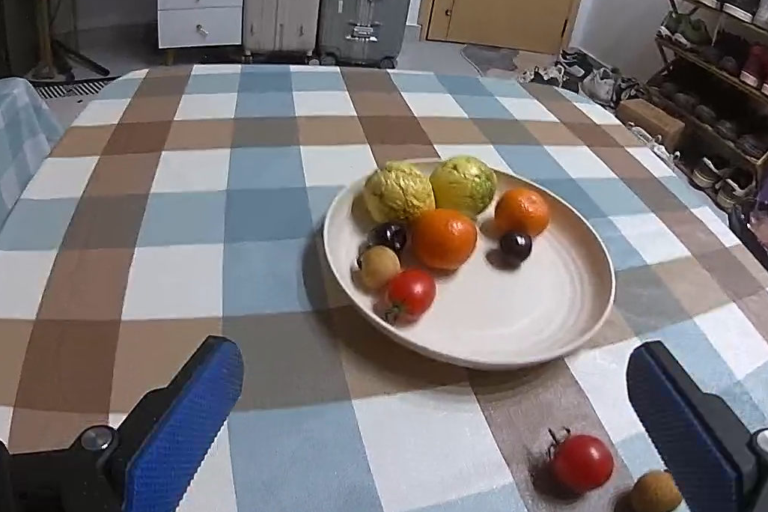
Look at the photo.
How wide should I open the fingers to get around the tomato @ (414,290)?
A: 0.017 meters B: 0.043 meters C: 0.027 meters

C

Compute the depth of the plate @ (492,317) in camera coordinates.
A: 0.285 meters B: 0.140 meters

A

